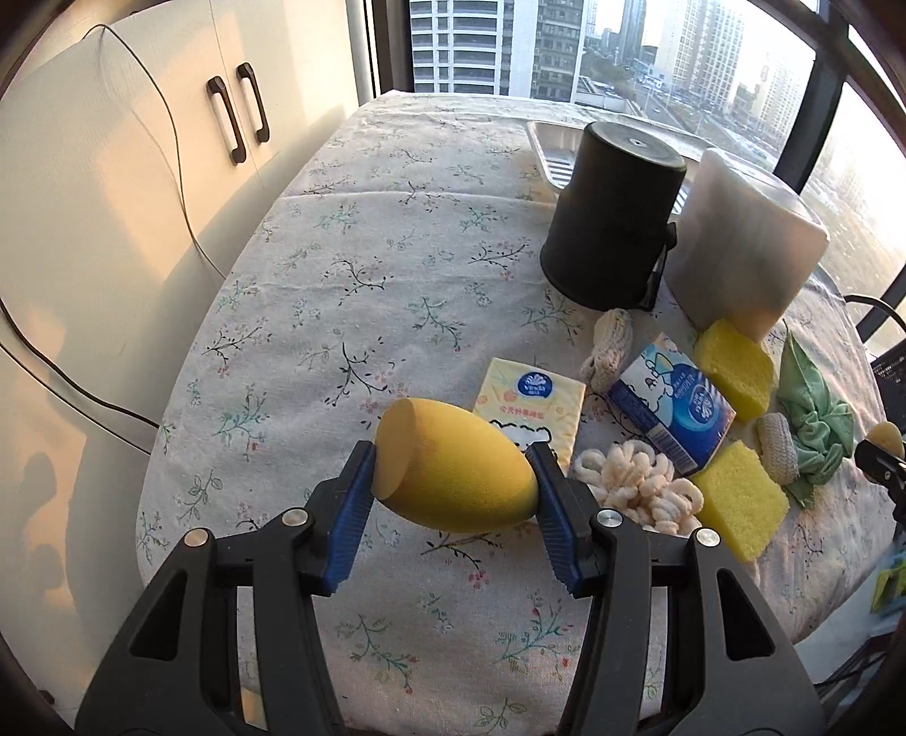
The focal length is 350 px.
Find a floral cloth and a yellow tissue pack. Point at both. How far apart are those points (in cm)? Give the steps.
Floral cloth: at (391, 269), depth ≈ 25.2 cm
Yellow tissue pack: at (533, 405), depth ≈ 16.8 cm
Gap in the image plane ≈ 12.3 cm
Depth gap = 25.2 - 16.8 = 8.4 cm
Distance = √(gap in the image plane² + depth gap²) = √(12.3² + 8.4²) = 14.9 cm
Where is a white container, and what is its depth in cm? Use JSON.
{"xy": [722, 249], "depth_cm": 17.4}
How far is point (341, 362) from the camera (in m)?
0.210
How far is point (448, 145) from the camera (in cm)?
37.1
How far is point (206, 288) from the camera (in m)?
0.349
